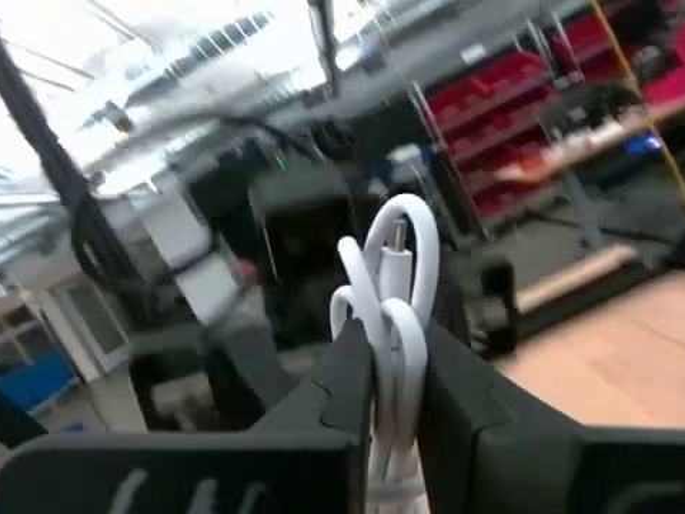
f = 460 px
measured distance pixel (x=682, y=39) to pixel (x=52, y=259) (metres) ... 4.96
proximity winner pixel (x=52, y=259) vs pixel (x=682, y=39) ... pixel (x=682, y=39)
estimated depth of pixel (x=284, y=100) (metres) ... 4.15
